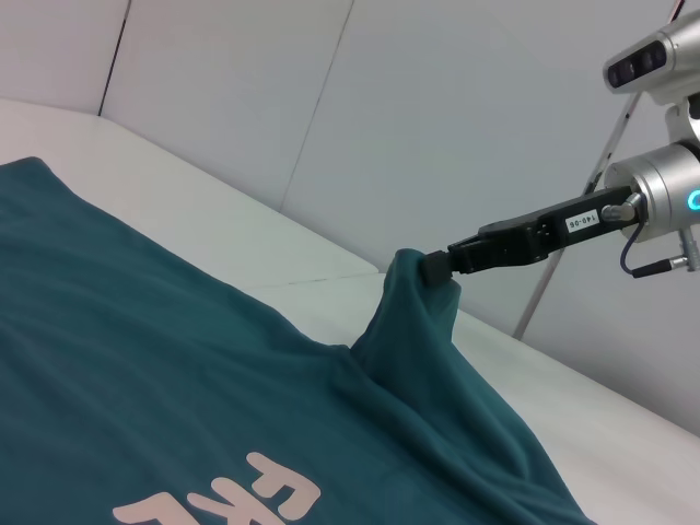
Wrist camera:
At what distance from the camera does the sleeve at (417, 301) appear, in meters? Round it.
Approx. 0.48 m
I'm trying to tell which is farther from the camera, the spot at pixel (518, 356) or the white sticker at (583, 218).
The spot at pixel (518, 356)
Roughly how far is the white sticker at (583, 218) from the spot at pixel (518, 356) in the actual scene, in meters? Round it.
Approx. 0.34 m
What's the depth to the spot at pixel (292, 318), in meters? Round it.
Approx. 0.60 m
